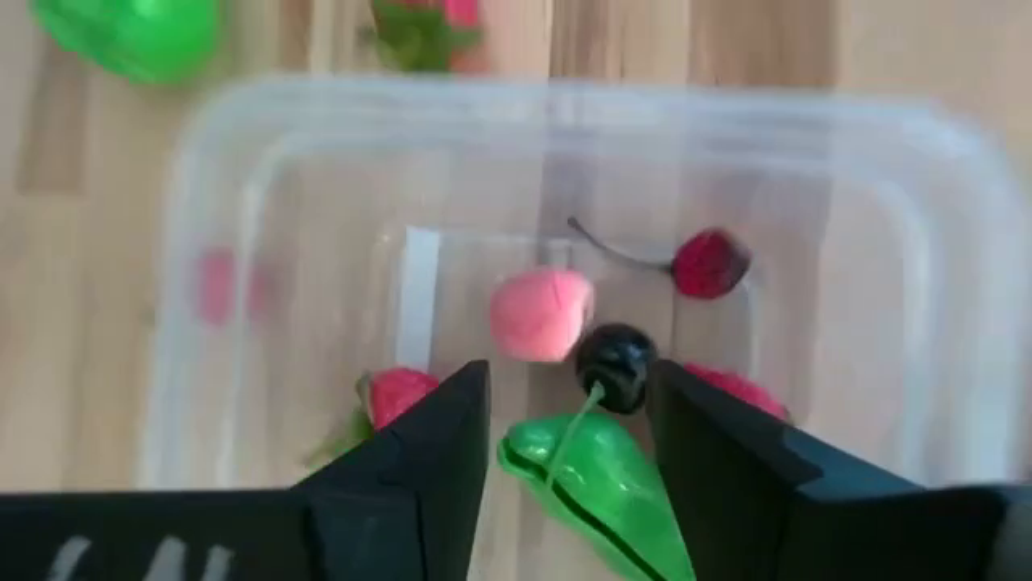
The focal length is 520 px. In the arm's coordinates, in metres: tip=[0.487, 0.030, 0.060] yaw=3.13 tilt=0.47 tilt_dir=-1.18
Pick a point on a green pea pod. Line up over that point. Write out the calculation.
Green pea pod: at (607, 499)
Spot straight below the gripper: (590, 365)
Gap right in the image ≈ 0.004 m
Gap up in the image ≈ -0.034 m
Image right, in the arm's axes = (cos(yaw), sin(yaw)) = (cos(3.13), sin(3.13)) = (-1.000, 0.012)
Image up, in the arm's axes = (-sin(yaw), cos(yaw)) = (-0.012, -1.000)
Move = gap right * image right + gap up * image up = 0.004 * (-1.000, 0.012) + (-0.034) * (-0.012, -1.000) = (-0.004, 0.034) m
Target = tip + move = (0.487, 0.030) + (-0.004, 0.034) = (0.483, 0.064) m
Distance to move = sqrt((-0.004)^2 + 0.034^2) = 0.034 m
Lined up before the move (within 0.02 m)? 0.034 >= 0.02, so no
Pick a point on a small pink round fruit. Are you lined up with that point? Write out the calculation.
Small pink round fruit: at (542, 300)
Spot straight below the gripper: (590, 365)
Gap right in the image ≈ -0.012 m
Gap up in the image ≈ 0.019 m
Image right, in the arm's axes = (cos(yaw), sin(yaw)) = (cos(3.13), sin(3.13)) = (-1.000, 0.012)
Image up, in the arm's axes = (-sin(yaw), cos(yaw)) = (-0.012, -1.000)
Move = gap right * image right + gap up * image up = -0.012 * (-1.000, 0.012) + 0.019 * (-0.012, -1.000) = (0.012, -0.019) m
Target = tip + move = (0.487, 0.030) + (0.012, -0.019) = (0.499, 0.011) m
Distance to move = sqrt(0.012^2 + (-0.019)^2) = 0.022 m
Lined up (within 0.02 m)? 0.022 >= 0.02, so no
